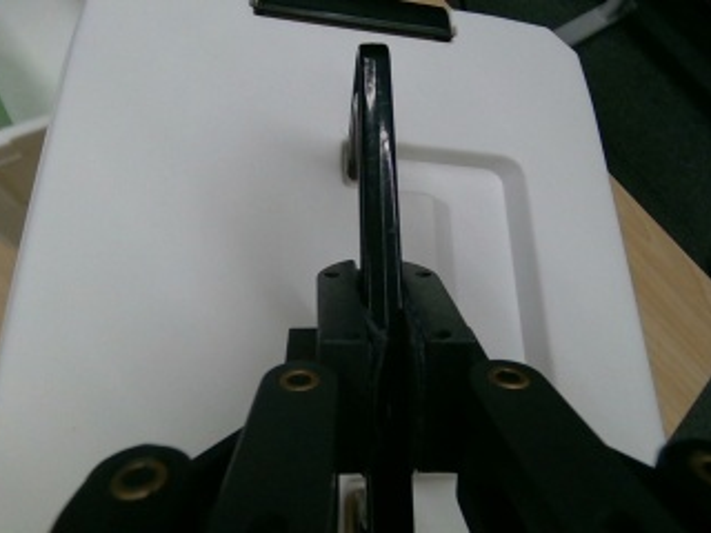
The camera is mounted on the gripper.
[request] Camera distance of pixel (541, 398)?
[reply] around 6.7 centimeters
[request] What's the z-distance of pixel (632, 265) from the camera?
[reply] around 42.9 centimeters
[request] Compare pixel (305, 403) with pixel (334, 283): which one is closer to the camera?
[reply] pixel (305, 403)
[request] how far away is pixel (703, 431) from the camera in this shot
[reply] around 119.9 centimeters
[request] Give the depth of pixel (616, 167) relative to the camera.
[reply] around 136.8 centimeters
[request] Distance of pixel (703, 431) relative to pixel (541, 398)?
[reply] around 144.5 centimeters
